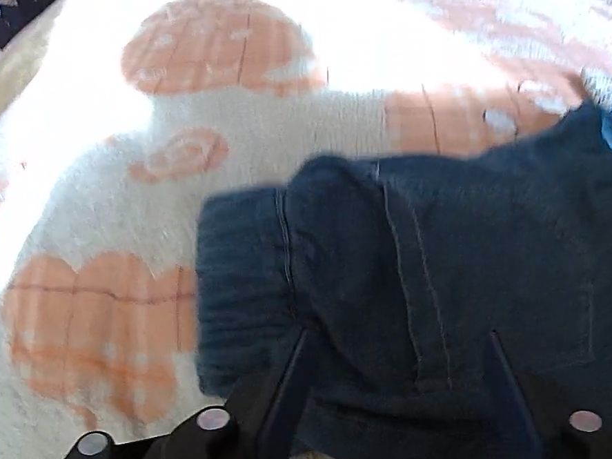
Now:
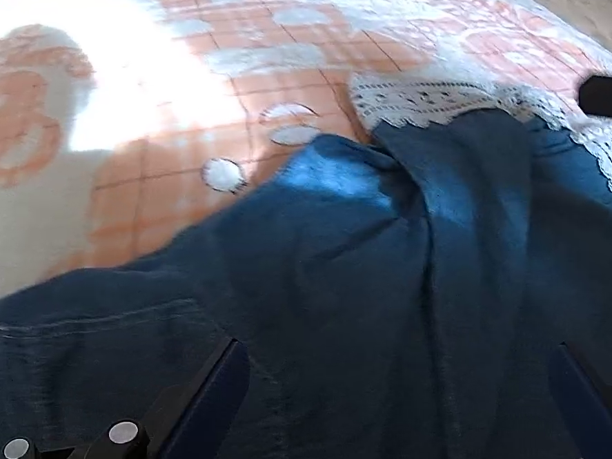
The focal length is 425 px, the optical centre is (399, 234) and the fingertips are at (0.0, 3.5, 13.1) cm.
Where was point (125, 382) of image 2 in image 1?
[474, 239]
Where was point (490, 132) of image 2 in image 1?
out of view
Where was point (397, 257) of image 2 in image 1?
out of view
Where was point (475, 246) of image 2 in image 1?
out of view
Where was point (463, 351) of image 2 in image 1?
out of view
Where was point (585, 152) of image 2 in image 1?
out of view
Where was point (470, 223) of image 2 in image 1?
out of view
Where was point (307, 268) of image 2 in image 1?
[594, 189]
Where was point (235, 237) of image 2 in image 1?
[546, 158]
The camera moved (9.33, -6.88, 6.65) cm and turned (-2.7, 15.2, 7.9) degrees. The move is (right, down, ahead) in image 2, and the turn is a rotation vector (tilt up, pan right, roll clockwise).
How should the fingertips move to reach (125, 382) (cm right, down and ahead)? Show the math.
Match in image 1: (474, 239)
Lens distortion: too large to triangulate
Depth by eye ≈ 13.6 cm
Right of the camera ≈ -10.9 cm
Down from the camera ≈ 5.9 cm
From the fingertips = (right, down, depth) - fingertips = (-10.9, 5.9, 13.6) - (0.0, 3.5, 13.1) = (-10.9, 2.4, 0.5) cm
Is that point where the fingertips would close? no
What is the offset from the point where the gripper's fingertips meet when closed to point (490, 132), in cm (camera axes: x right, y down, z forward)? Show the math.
Match in image 1: out of view, so can't triangulate
Depth by eye ≈ 28.3 cm
Right of the camera ≈ 6.3 cm
Down from the camera ≈ -7.1 cm
From the fingertips = (right, down, depth) - fingertips = (6.3, -7.1, 28.3) - (0.0, 3.5, 13.1) = (6.3, -10.6, 15.2) cm
Is that point where the fingertips would close? no
